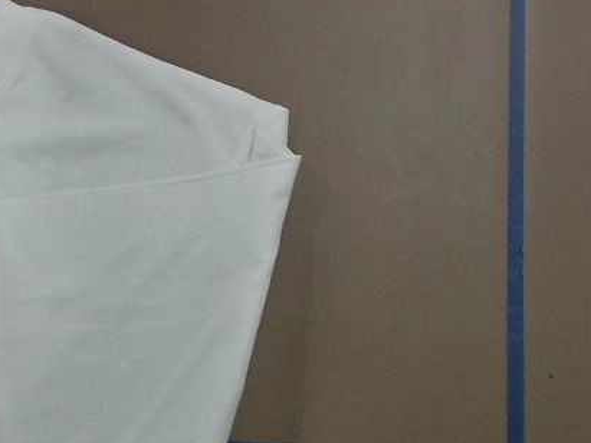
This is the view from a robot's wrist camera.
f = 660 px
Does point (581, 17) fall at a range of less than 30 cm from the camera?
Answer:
No
